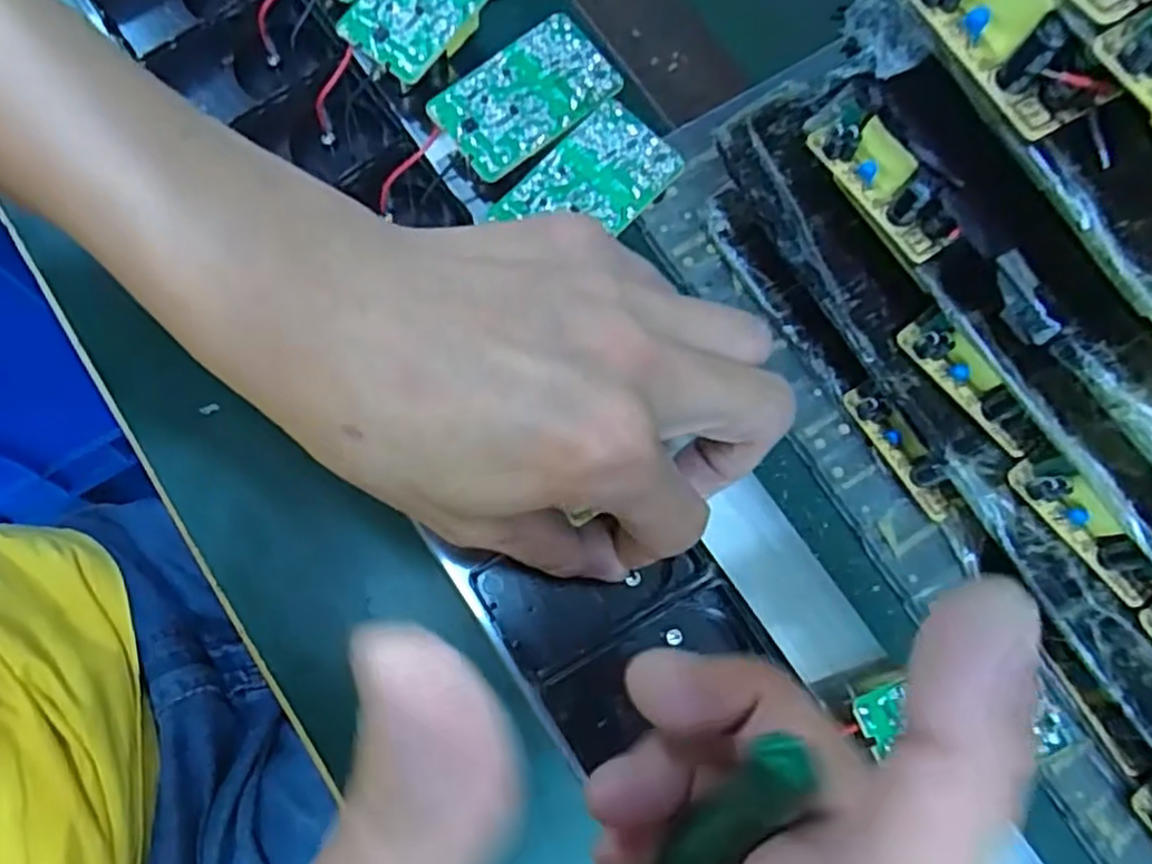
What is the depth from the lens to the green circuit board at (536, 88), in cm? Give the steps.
Opposite edges: (456, 151), (593, 43)
Physical size across the view: about 6.2 cm
Apparent size = sqrt((593 - 456)^2 + (151 - 43)^2) = 174 px
Focal length: about 750 px
Depth = focal length * physical size / apparent size = 750 * 6.2 / 174 = 26.7 cm
